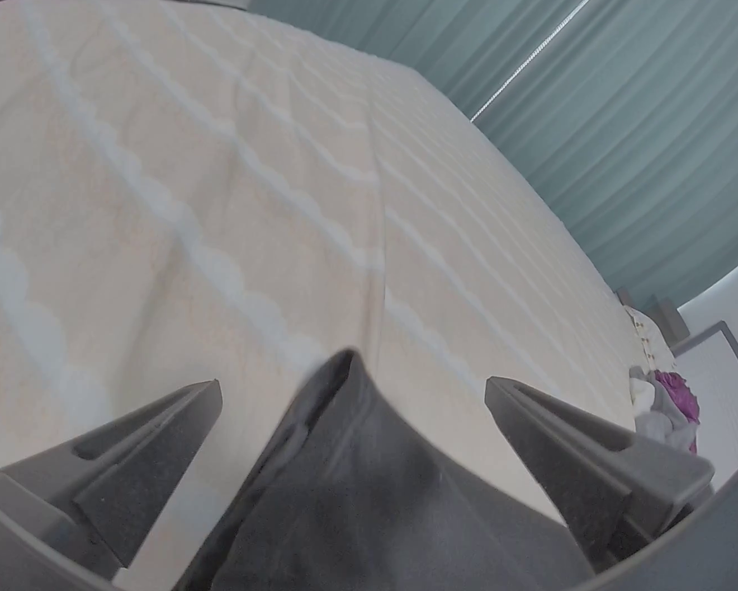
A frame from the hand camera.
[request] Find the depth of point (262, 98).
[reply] 20.4 cm.
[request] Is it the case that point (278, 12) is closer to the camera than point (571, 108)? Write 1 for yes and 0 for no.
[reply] 0
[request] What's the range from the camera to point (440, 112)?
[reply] 69.6 cm.
